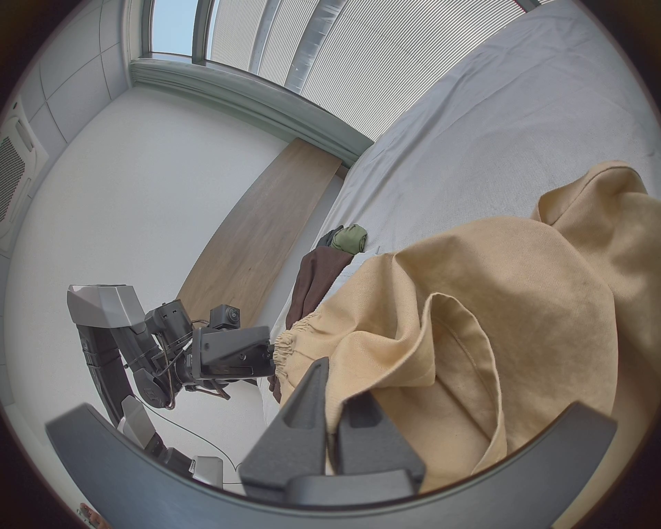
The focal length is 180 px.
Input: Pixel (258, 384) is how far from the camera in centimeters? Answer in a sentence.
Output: The scene depth at pixel (258, 384) is 64.1 cm.
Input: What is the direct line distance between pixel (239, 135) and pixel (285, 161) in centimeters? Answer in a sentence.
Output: The estimated distance from pixel (285, 161) to pixel (239, 135) is 44.4 cm.
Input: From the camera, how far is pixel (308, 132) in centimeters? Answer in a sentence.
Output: The z-distance from the camera to pixel (308, 132) is 104.0 cm.
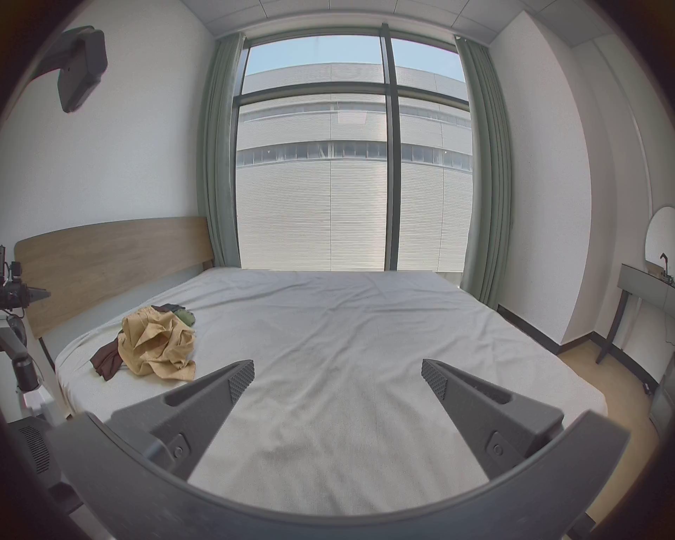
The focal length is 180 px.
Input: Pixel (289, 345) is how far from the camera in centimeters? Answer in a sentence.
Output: The scene depth at pixel (289, 345) is 56.2 cm.
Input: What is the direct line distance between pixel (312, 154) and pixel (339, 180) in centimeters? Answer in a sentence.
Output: The estimated distance from pixel (339, 180) to pixel (312, 154) is 32.2 cm.
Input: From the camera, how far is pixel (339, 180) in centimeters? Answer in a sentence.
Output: The z-distance from the camera to pixel (339, 180) is 143.8 cm.
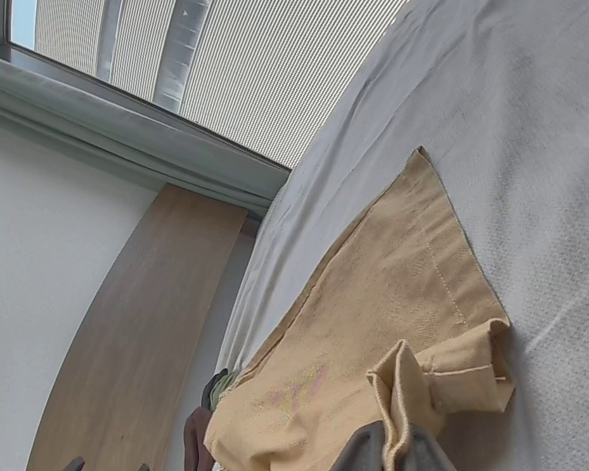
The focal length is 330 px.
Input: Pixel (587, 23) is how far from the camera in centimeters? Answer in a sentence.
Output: The scene depth at pixel (587, 23) is 11.4 cm.
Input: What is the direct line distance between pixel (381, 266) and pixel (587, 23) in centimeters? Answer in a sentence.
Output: The estimated distance from pixel (587, 23) to pixel (381, 266) is 19.5 cm.
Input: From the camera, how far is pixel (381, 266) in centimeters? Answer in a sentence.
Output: The z-distance from the camera to pixel (381, 266) is 20.9 cm.
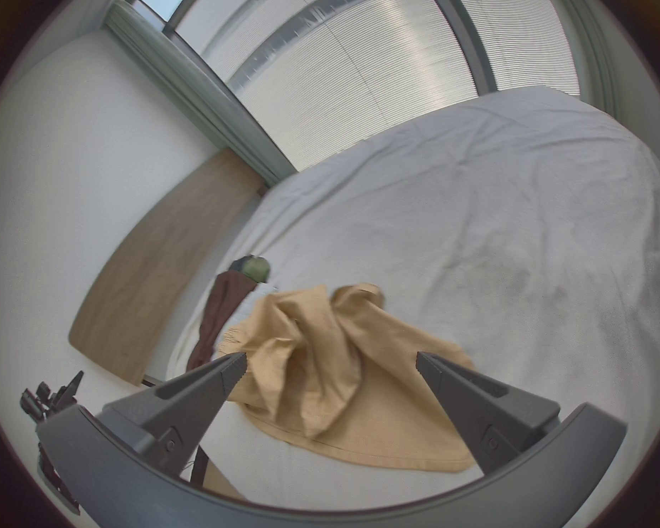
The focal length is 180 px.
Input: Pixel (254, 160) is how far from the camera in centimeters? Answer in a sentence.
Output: The scene depth at pixel (254, 160) is 116.0 cm.
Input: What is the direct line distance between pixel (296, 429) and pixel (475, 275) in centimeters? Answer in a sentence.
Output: The estimated distance from pixel (475, 275) to pixel (296, 429) is 34.4 cm.
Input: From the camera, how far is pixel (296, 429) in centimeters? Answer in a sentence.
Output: The z-distance from the camera to pixel (296, 429) is 21.8 cm.
